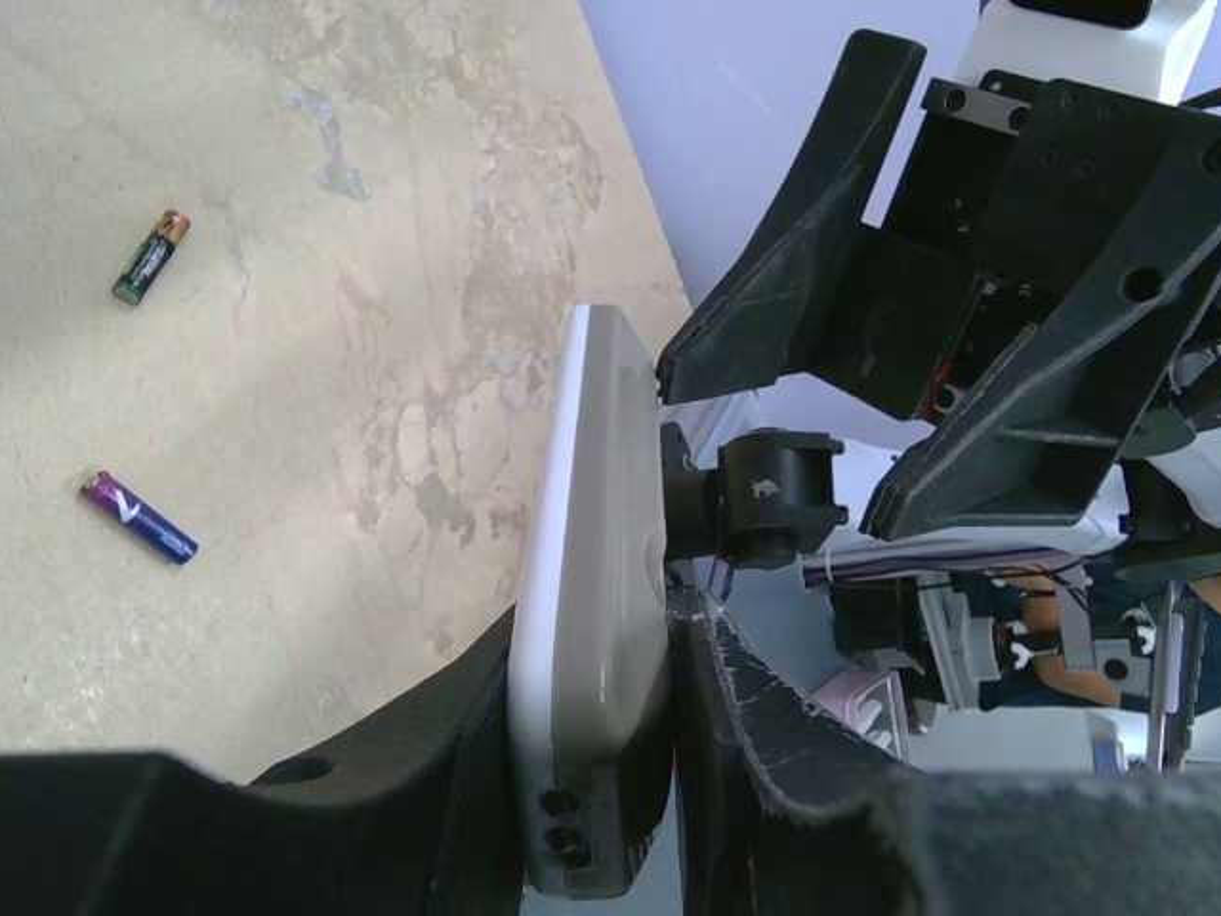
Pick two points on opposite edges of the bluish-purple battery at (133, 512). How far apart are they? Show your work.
True span ≈ 4.4 cm
Opposite edges: (88, 479), (192, 557)
Span in pixels = √((192 - 88)² + (557 - 479)²) = 130 px
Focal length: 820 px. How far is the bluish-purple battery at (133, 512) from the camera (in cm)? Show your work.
Depth = focal length × true span / span in pixels = 820 × 4.4 / 130 = 27.8 cm
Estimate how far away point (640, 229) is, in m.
0.706
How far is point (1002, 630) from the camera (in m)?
1.441
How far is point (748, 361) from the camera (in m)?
0.228
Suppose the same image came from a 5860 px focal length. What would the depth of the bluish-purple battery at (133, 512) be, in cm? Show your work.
Depth = focal length × true span / span in pixels = 5860 × 4.4 / 130 = 198.3 cm
